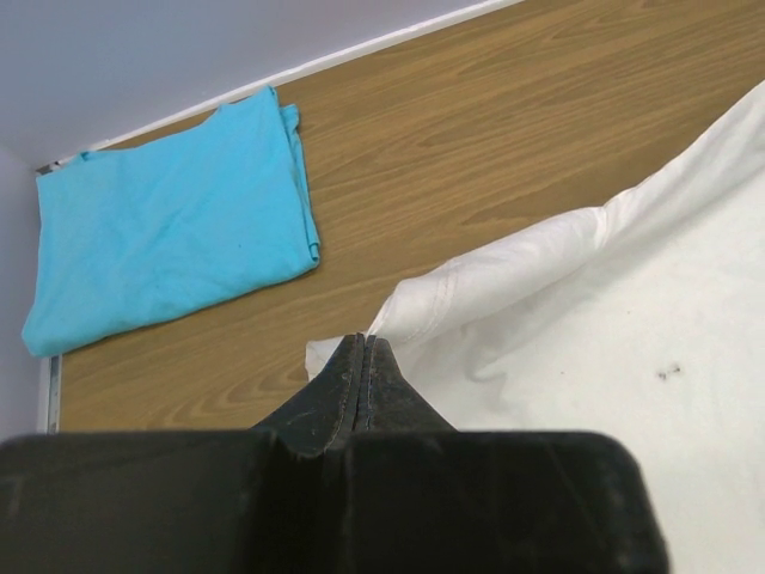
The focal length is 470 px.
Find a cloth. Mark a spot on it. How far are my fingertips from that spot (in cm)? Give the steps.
Where the fingertips would meet: pixel (367, 344), depth ~ 14.9 cm
Cloth: pixel (165, 227), depth ~ 41.5 cm
Forward = object depth - fingertip depth = 41.5 - 14.9 = 26.6 cm
Right of the fingertips ~ -19.1 cm
Down from the fingertips ~ -7.5 cm
Straight-line distance = sqrt(forward**2 + right**2 + down**2) = sqrt(26.6**2 + (-19.1)**2 + (-7.5)**2) = 33.6 cm
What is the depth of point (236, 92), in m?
0.505
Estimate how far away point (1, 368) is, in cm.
39.0
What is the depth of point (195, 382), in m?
0.364
